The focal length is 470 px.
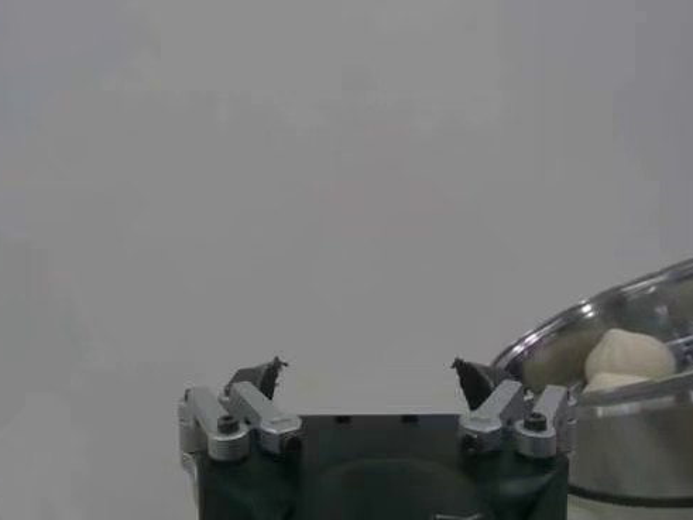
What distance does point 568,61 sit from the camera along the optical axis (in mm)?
683

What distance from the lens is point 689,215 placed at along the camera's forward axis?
67.0 cm

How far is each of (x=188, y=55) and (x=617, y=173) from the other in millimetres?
643

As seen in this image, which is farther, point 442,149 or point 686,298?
point 442,149

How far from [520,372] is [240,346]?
0.374 meters

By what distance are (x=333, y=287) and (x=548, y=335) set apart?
0.944ft

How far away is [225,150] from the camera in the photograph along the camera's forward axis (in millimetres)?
660

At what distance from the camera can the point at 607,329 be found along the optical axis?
498 millimetres

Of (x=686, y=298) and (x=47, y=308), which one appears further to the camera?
(x=47, y=308)

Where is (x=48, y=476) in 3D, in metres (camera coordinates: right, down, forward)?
(-0.412, 0.299, 0.631)

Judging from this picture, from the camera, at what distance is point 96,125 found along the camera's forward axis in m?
0.649

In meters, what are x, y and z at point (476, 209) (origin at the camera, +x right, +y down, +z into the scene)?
(0.187, -0.072, 0.669)

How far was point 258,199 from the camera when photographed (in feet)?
2.165

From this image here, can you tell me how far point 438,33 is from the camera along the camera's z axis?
68.1 cm

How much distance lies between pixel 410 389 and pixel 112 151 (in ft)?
1.766

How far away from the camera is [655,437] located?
276 millimetres

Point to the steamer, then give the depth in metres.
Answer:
[681, 424], 0.268 metres
